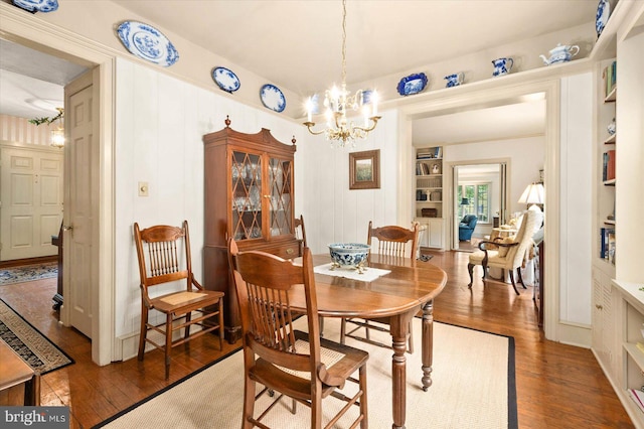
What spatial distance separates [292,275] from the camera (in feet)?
3.47

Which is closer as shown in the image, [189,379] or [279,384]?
[279,384]

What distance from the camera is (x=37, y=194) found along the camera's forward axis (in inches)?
223

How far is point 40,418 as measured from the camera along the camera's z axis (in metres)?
0.78

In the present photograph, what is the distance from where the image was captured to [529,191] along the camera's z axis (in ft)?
18.3

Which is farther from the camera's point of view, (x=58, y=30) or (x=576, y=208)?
(x=576, y=208)

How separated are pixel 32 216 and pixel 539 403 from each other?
7791 millimetres

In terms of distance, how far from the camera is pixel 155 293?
96.9 inches

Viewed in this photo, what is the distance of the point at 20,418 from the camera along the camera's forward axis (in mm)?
758

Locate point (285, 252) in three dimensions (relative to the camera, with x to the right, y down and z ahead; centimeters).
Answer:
(-38, 39, 311)

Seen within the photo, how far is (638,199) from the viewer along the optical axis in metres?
1.82

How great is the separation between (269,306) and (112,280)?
66.3 inches

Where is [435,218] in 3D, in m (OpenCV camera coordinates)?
(2.81, 0.09, 7.46)

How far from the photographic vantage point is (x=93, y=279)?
2.29 meters

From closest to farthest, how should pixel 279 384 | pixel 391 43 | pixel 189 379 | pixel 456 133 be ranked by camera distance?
pixel 279 384, pixel 189 379, pixel 391 43, pixel 456 133

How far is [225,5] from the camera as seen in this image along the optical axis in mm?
2277

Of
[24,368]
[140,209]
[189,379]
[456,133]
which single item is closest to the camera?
[24,368]

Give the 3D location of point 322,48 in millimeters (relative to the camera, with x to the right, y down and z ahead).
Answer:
(5, -1616, 2928)

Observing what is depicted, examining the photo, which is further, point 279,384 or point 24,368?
point 279,384

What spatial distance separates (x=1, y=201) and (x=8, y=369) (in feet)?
21.7

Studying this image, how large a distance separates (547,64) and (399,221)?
1880mm

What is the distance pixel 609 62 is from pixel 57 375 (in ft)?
15.0

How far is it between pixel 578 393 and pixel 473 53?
291 cm
